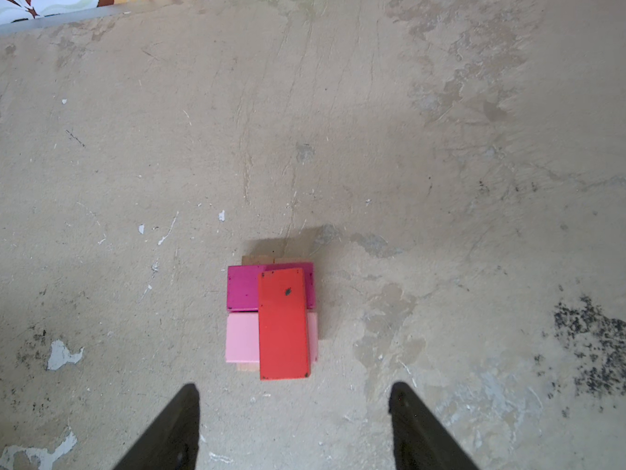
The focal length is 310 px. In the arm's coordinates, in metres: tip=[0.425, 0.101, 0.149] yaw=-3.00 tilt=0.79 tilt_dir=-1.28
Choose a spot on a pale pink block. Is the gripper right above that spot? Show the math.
Pale pink block: pixel (243, 324)
Spot straight below the gripper: (314, 367)
Offset right in the picture: about -0.047 m
Offset up in the picture: about 0.024 m
Picture right, in the arm's axes = (cos(yaw), sin(yaw)) = (cos(-3.00), sin(-3.00)) = (-0.990, -0.141)
Picture up, in the arm's axes = (-sin(yaw), cos(yaw)) = (0.141, -0.990)
Move = offset right * picture right + offset up * picture up = -0.047 * (-0.990, -0.141) + 0.024 * (0.141, -0.990) = (0.050, -0.017) m
New position = tip + move = (0.425, 0.101) + (0.050, -0.017) = (0.475, 0.084) m
Distance to move = sqrt(0.050^2 + (-0.017)^2) = 0.053 m
Lined up (within 0.02 m)? 0.053 >= 0.02, so no
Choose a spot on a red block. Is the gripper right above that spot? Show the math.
Red block: pixel (282, 284)
Spot straight below the gripper: (314, 367)
Offset right in the picture: about -0.018 m
Offset up in the picture: about 0.046 m
Picture right, in the arm's axes = (cos(yaw), sin(yaw)) = (cos(-3.00), sin(-3.00)) = (-0.990, -0.141)
Picture up, in the arm's axes = (-sin(yaw), cos(yaw)) = (0.141, -0.990)
Move = offset right * picture right + offset up * picture up = -0.018 * (-0.990, -0.141) + 0.046 * (0.141, -0.990) = (0.024, -0.043) m
New position = tip + move = (0.425, 0.101) + (0.024, -0.043) = (0.449, 0.058) m
Distance to move = sqrt(0.024^2 + (-0.043)^2) = 0.049 m
Lined up (within 0.02 m)? 0.049 >= 0.02, so no
